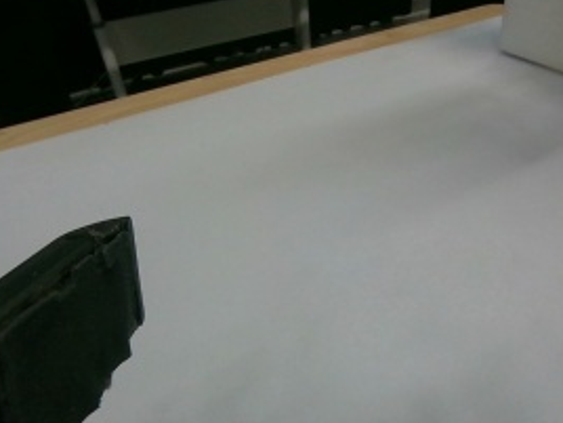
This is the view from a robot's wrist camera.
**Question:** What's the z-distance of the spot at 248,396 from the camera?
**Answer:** 18.1 cm

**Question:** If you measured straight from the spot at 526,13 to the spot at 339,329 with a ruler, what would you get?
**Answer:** 37.2 cm

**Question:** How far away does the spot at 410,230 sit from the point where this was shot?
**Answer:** 25.0 cm

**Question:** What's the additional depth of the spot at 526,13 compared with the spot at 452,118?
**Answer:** 5.7 cm

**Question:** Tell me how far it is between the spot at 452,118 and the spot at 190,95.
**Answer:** 26.5 cm

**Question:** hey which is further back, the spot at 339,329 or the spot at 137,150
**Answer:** the spot at 137,150

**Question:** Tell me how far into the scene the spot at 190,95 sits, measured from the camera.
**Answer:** 47.7 cm

